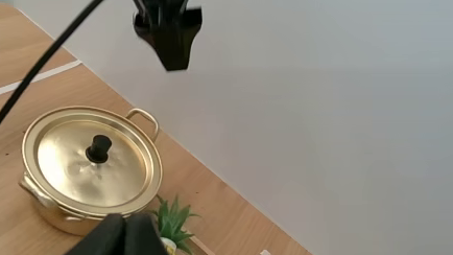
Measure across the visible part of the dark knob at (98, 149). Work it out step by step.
Actual size: about 3.3 cm
Edge pixels: (93, 161), (105, 136)
Size in the image = sqrt((105 - 93)^2 + (161 - 136)^2) = 28 px
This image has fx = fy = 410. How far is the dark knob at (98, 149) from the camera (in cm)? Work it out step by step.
Depth = focal length * actual size / size in the image = 410 * 3.3 / 28 = 48.3 cm
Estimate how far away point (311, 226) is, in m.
0.59
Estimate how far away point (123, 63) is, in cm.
68.5
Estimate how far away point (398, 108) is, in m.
0.47
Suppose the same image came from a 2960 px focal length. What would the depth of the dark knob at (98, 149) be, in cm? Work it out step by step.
Depth = focal length * actual size / size in the image = 2960 * 3.3 / 28 = 348.9 cm
